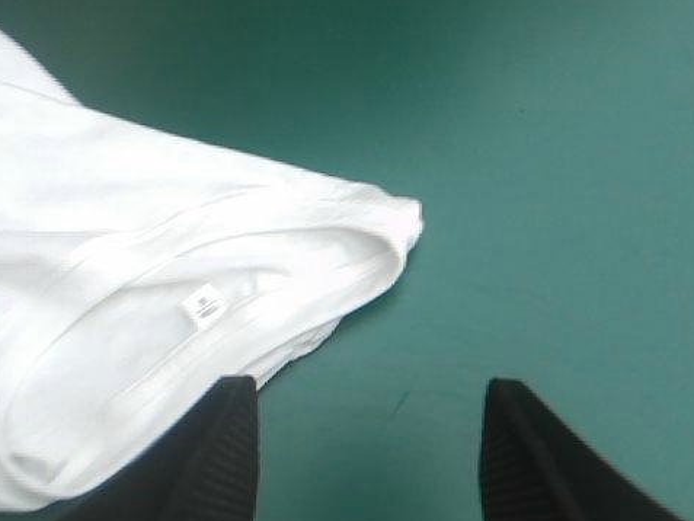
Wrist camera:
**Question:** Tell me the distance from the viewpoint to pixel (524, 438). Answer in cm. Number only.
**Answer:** 10

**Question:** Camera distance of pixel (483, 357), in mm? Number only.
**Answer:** 329

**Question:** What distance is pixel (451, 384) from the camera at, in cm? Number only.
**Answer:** 33

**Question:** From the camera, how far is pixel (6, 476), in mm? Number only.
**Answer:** 309

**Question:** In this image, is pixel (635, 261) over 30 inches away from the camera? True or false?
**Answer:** False.

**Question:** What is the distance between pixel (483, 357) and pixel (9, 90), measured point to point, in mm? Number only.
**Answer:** 266

